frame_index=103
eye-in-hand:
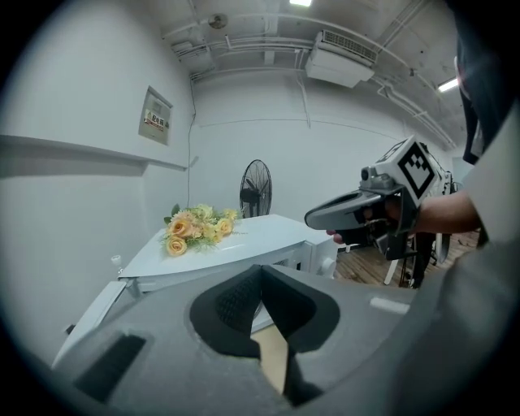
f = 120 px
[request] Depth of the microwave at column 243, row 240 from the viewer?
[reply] 0.27 m.
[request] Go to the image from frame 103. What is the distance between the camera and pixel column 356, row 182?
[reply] 1.72 m.
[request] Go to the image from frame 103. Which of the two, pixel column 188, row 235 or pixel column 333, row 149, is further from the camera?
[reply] Pixel column 333, row 149.
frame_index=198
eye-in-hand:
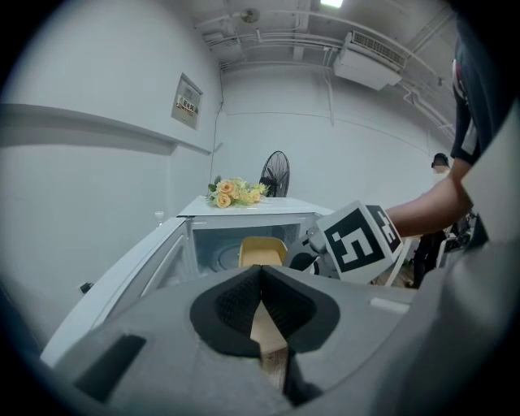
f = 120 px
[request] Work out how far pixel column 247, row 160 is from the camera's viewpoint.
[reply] 1.77 m.
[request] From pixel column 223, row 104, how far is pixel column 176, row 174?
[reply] 1.41 m.
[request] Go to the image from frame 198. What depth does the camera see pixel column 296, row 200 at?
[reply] 0.55 m.
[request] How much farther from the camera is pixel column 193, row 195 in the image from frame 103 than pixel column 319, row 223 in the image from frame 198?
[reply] 1.54 m.
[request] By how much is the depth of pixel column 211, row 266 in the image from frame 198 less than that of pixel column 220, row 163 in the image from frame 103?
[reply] 1.28 m.
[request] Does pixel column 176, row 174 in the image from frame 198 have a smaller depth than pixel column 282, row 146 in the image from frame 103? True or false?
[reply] True.
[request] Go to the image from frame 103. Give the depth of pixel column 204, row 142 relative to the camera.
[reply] 1.61 m.
